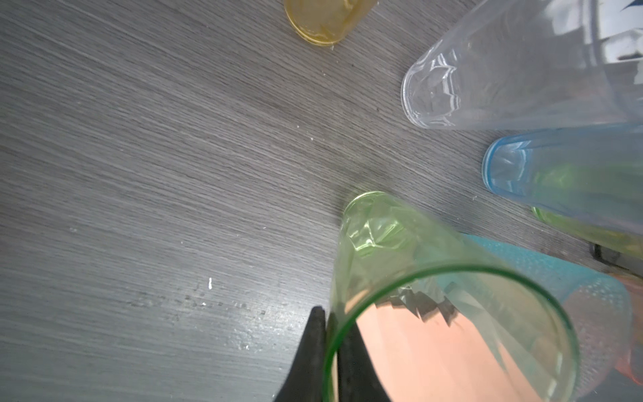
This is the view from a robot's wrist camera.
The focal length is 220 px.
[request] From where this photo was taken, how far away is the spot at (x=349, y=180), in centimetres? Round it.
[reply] 21
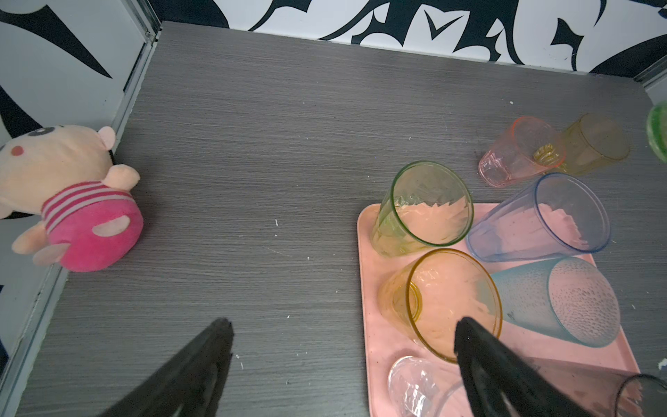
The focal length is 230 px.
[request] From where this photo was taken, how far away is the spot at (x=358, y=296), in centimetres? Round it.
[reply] 32
